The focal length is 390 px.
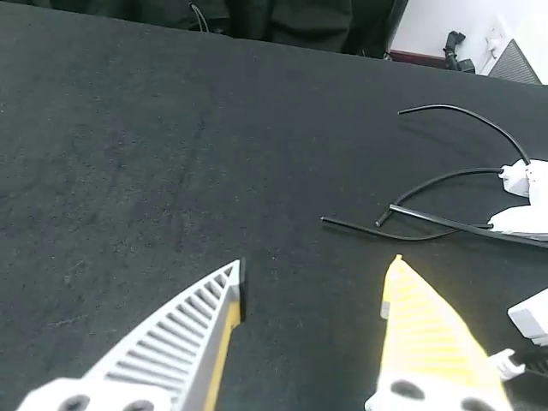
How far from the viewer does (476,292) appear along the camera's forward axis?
0.265m

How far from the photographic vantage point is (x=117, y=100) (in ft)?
1.095

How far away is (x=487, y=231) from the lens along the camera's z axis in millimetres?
285

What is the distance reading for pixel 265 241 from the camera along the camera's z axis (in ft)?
0.887

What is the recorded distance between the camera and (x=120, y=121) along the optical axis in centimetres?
32.0

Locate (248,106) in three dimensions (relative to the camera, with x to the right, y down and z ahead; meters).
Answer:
(-0.015, -0.084, 0.347)

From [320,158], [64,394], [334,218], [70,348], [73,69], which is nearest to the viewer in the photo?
[64,394]

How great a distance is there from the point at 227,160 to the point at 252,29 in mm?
334

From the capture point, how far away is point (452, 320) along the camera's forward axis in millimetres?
93

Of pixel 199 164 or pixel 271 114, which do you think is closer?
pixel 199 164

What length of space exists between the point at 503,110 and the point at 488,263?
0.181 metres

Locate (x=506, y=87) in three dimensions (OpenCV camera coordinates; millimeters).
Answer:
(248, -117, 402)

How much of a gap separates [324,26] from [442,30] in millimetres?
1201

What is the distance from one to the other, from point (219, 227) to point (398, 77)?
25.0cm

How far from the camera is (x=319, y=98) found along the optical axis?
0.363 meters

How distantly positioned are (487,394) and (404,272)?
0.156 feet

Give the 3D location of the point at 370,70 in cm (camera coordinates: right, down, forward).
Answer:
(10.6, -13.2, 39.5)

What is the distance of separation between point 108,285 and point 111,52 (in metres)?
0.235

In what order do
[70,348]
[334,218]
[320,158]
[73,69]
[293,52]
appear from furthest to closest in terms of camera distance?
1. [293,52]
2. [73,69]
3. [320,158]
4. [334,218]
5. [70,348]

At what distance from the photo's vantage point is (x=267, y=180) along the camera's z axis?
301mm

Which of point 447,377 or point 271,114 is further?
point 271,114

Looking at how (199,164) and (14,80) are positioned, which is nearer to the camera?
(199,164)

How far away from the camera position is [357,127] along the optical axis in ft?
1.138
